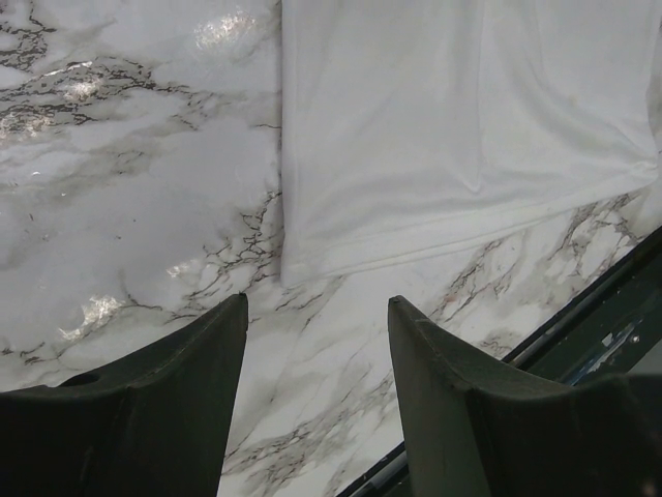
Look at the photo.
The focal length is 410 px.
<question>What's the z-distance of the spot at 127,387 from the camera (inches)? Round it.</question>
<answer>3 inches or so.</answer>
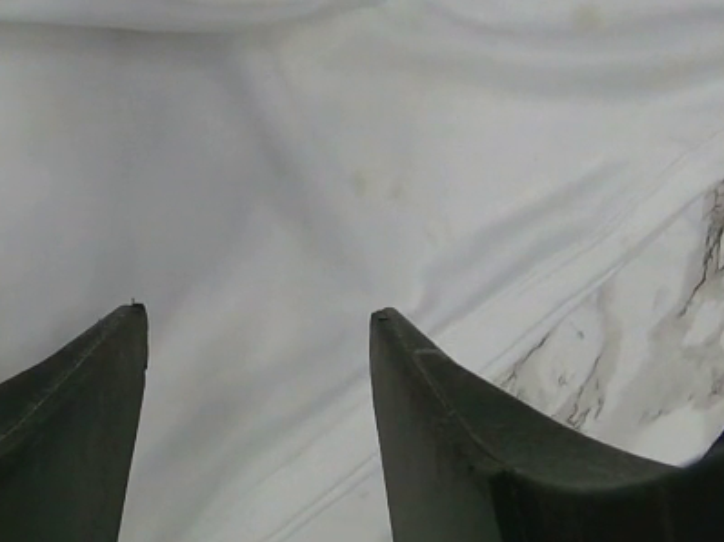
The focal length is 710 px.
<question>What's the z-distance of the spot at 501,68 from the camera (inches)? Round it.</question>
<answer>9 inches or so.</answer>
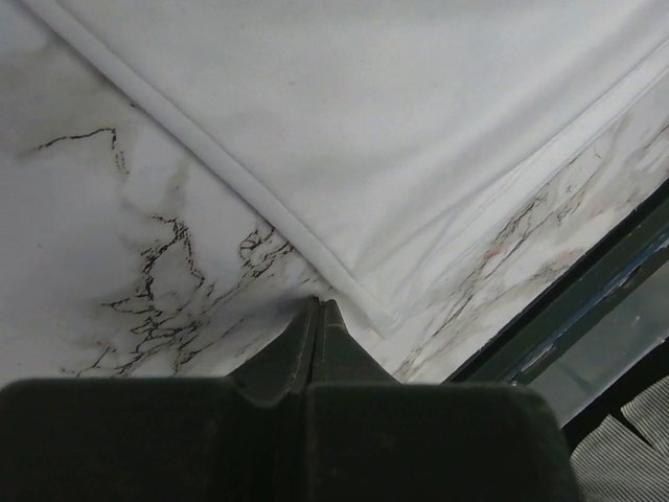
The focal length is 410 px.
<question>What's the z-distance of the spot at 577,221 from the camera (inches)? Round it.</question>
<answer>9 inches or so.</answer>
